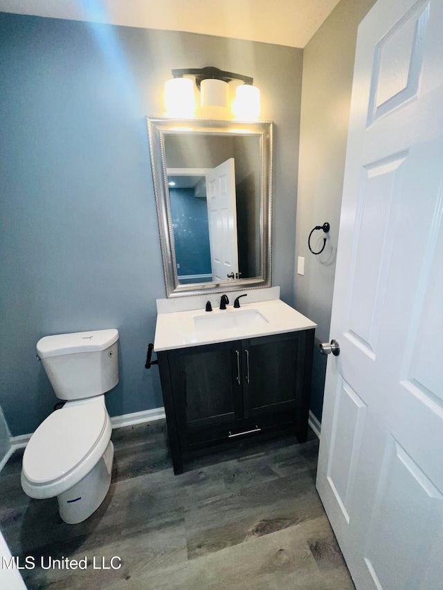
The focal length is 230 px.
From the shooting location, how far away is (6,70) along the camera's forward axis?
1099 mm

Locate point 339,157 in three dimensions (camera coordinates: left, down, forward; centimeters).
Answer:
(-59, -69, 115)

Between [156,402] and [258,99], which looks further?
[156,402]

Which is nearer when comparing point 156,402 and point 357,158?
point 357,158

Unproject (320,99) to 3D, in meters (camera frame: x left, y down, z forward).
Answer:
(-0.53, -1.06, 1.25)

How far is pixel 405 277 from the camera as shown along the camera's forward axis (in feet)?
1.92

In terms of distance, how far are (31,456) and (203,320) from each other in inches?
40.4

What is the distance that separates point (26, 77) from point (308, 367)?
207 centimetres

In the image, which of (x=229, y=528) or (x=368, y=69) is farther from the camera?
(x=229, y=528)

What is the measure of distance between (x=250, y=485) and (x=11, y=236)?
1899 mm

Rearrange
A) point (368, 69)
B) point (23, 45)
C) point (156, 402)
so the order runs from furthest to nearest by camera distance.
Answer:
point (156, 402)
point (23, 45)
point (368, 69)

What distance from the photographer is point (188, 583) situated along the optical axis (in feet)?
3.08

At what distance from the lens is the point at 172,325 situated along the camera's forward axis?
1360mm

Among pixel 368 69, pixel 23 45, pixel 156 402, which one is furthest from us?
pixel 156 402

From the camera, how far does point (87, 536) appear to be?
1102 mm

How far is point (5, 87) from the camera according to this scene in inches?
43.8

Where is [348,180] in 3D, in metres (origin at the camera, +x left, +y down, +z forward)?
(-0.44, -0.40, 0.80)

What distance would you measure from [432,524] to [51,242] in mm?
1853

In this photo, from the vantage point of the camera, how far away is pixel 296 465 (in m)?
1.38

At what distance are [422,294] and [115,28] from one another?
5.77 feet

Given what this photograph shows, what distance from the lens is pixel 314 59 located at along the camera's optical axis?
4.13ft

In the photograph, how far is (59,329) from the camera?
1436 millimetres

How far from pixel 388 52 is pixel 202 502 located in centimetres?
191
